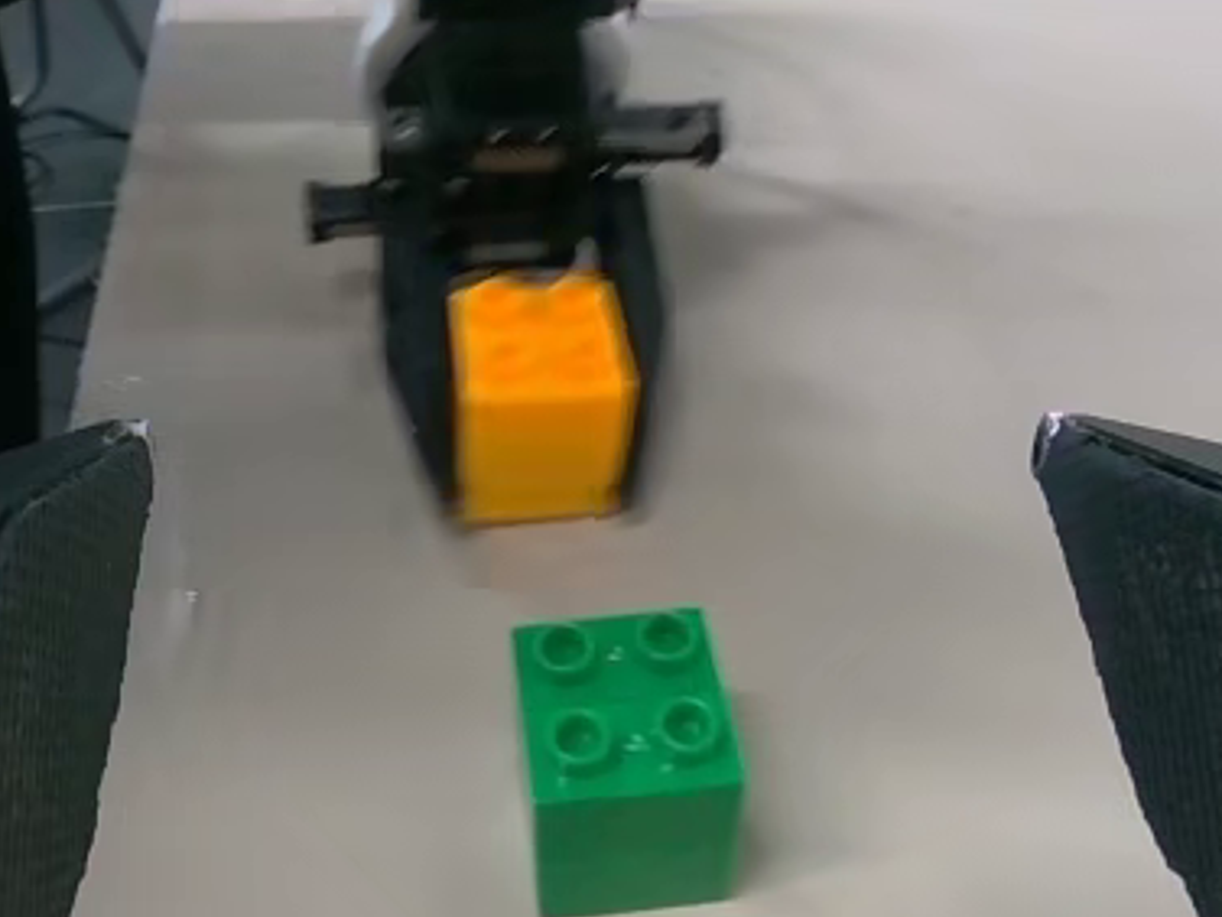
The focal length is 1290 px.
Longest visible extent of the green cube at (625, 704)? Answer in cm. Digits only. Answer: 4.4
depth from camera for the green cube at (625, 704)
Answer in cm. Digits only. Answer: 18.4
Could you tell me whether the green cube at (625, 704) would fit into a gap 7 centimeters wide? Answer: Yes
